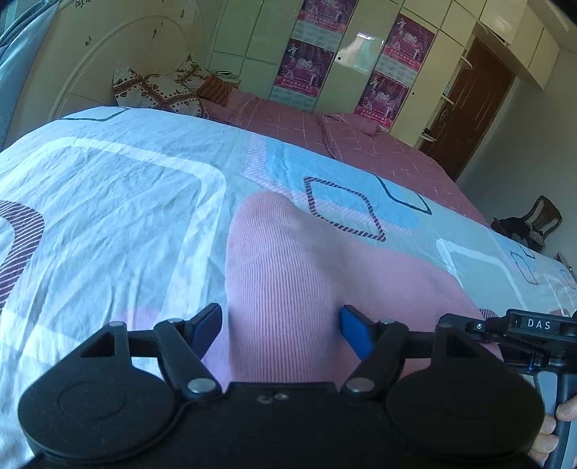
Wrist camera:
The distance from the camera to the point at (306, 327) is 130 millimetres.
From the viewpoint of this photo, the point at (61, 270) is 143 millimetres away.
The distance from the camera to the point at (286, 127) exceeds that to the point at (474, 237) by 878 millimetres.
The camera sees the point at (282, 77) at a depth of 1941 millimetres.
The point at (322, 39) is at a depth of 1699 millimetres.
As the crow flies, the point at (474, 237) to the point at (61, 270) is 638 millimetres.
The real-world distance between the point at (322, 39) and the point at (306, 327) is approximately 2341 millimetres.
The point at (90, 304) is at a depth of 140 millimetres.
